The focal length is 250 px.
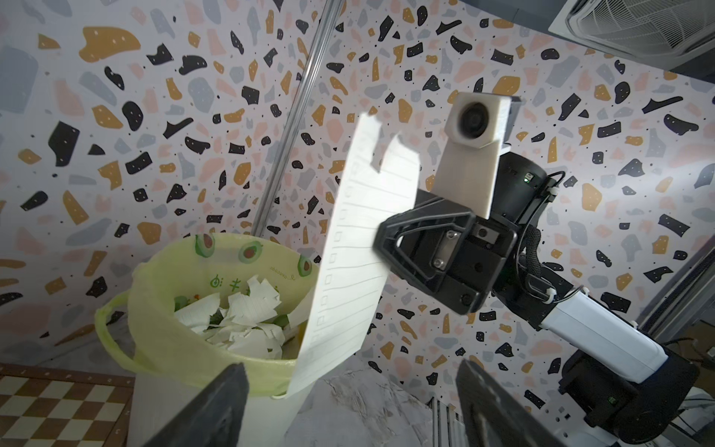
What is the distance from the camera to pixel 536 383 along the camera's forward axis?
0.658 metres

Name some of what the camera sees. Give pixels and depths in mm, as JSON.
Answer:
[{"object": "yellow-green liner", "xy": [162, 348], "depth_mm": 237}]

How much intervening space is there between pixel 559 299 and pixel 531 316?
0.033 m

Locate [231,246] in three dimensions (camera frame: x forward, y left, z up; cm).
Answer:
(42.3, 20.6, -2.2)

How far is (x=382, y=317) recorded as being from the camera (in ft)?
2.497

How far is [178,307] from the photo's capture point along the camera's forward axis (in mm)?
369

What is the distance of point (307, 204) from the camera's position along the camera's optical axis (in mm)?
794

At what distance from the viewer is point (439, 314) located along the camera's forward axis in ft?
2.330

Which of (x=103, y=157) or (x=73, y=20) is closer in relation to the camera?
(x=73, y=20)

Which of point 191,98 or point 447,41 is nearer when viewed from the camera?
point 191,98

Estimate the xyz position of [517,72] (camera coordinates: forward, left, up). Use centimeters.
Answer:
(60.5, -39.6, 36.3)

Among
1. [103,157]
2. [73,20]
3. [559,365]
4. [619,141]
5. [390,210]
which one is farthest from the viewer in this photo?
[559,365]

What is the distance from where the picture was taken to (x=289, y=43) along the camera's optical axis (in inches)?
24.82

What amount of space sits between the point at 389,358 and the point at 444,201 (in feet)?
2.317

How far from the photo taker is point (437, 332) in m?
0.718

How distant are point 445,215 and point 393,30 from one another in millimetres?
713

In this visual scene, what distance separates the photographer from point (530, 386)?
0.664 m

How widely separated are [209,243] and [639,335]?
57.1cm
